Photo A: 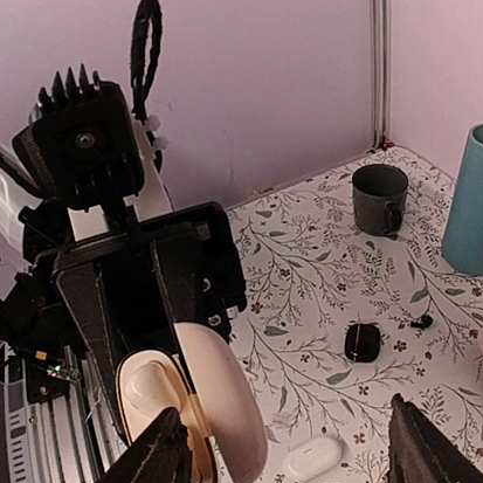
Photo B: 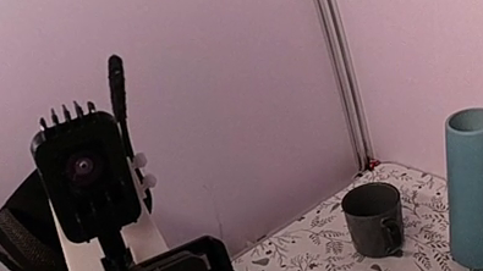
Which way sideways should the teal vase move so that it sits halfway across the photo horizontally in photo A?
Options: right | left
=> left
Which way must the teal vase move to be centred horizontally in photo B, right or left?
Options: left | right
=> left
